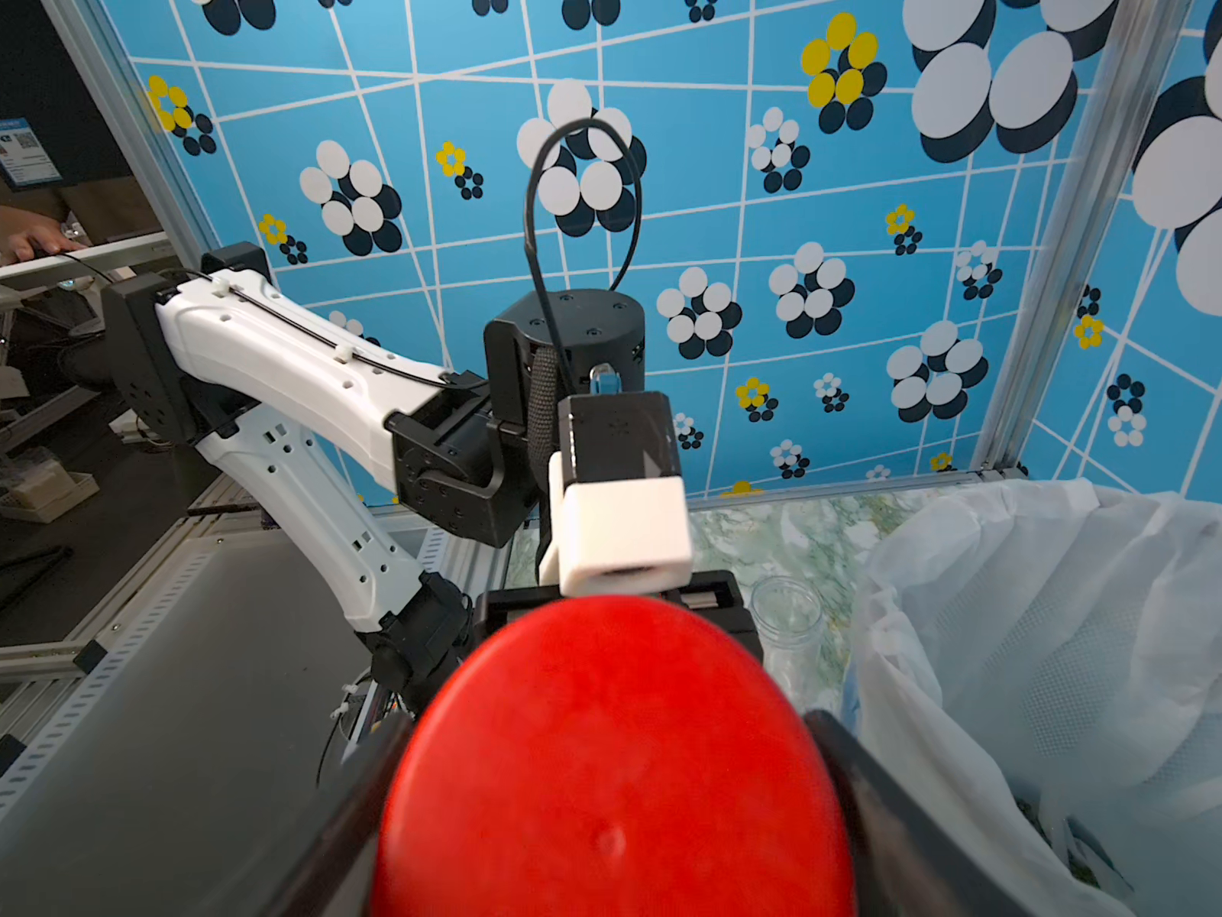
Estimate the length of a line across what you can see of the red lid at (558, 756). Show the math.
Actual size ≈ 5.7 cm
Endpoints: (403, 756), (819, 756)
Apparent size = 819 - 403 = 416 px
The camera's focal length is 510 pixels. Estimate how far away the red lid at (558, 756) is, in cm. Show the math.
Depth = focal length × actual size / apparent size = 510 × 5.7 / 416 = 7.0 cm
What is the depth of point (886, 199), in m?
0.564
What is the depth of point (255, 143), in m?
0.540
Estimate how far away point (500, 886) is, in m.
0.062
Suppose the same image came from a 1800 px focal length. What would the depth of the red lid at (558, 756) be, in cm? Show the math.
Depth = focal length × actual size / apparent size = 1800 × 5.7 / 416 = 24.7 cm
